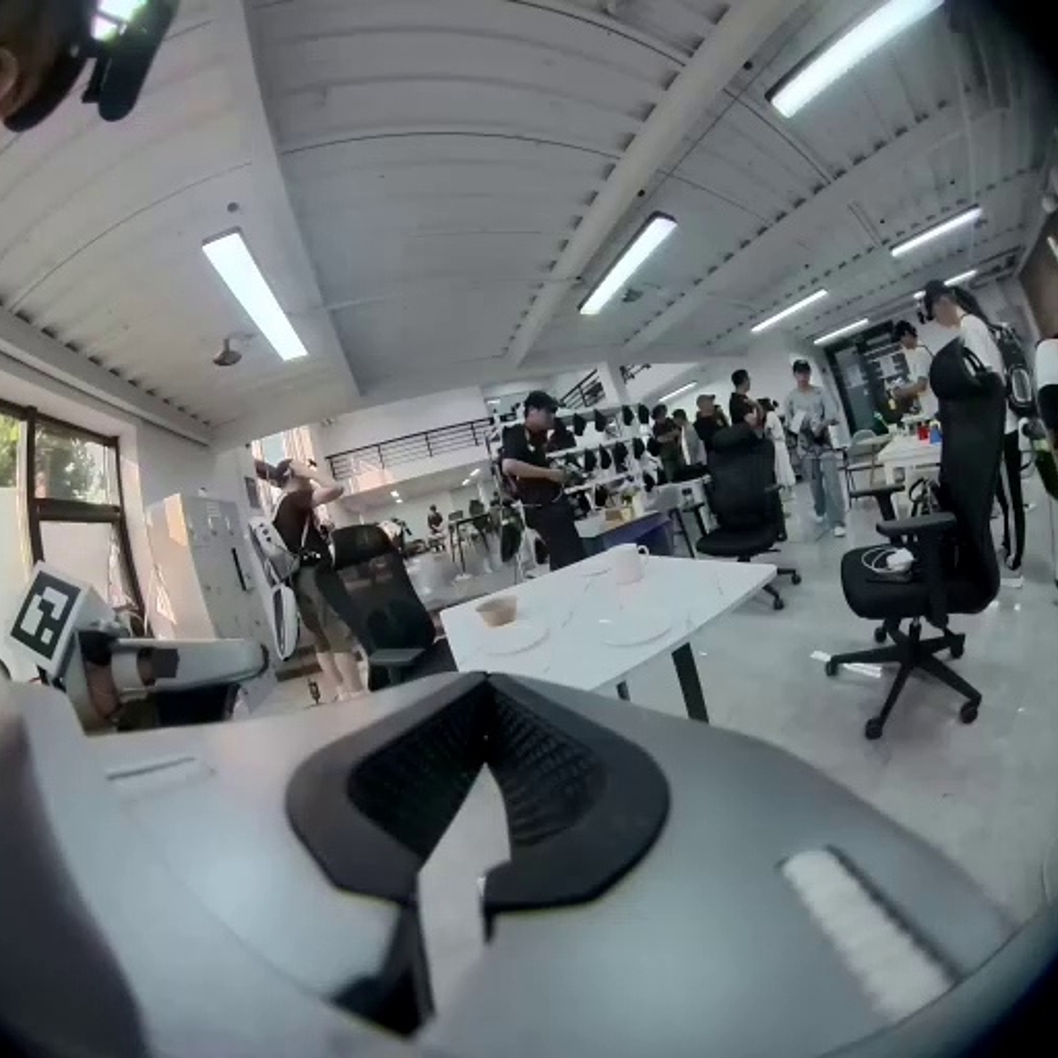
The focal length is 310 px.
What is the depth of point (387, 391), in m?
3.465
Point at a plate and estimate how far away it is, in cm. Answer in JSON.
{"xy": [513, 637], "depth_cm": 69.0}
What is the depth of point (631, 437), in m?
3.518
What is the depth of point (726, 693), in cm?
114.3
